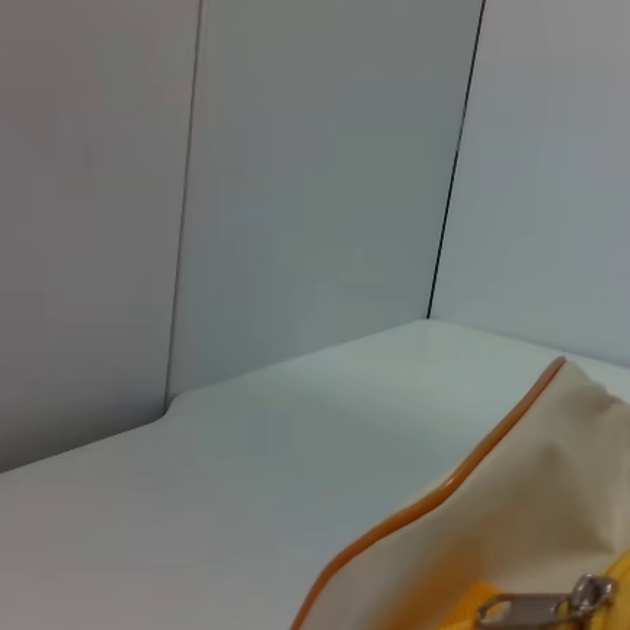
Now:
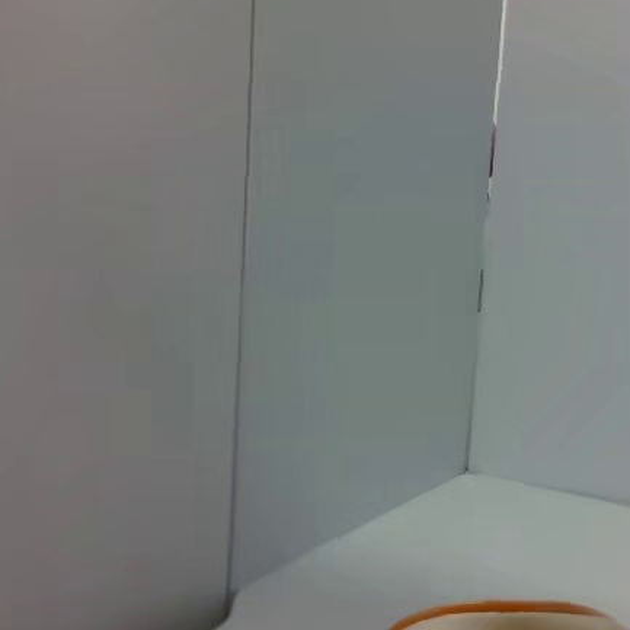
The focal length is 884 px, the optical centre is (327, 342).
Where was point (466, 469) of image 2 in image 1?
[428, 314]
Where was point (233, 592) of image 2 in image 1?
[171, 396]
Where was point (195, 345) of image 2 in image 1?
[138, 126]
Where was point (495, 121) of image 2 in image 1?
out of view
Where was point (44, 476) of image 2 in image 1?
out of view
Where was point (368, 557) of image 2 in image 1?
[315, 380]
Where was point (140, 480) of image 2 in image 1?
[71, 263]
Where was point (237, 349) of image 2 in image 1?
[186, 140]
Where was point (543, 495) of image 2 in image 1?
[501, 343]
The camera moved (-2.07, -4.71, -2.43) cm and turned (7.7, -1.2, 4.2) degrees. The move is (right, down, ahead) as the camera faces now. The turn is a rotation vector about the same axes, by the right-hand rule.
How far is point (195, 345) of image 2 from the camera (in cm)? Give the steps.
Match in image 1: (138, 126)
Lens distortion: small
Corrected for the turn = (138, 126) rotated by (-7.7, 1.2, -4.2) degrees = (151, 262)
Disparity in y = 262 - 345 = -83 px
Pixels from centre = 262 - 342 = -80 px
Depth = (focal length × move down - pixels from centre × move ahead) / disparity = (884 × (-4.71) - (-80) × (-2.43)) / (-83) = (-4163.64 - 194.4) / (-83) = -4358.04 / (-83) = 52.5 cm
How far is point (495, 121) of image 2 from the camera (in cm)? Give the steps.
Match in image 1: out of view, so can't triangulate
Depth ≈ 88.6 cm
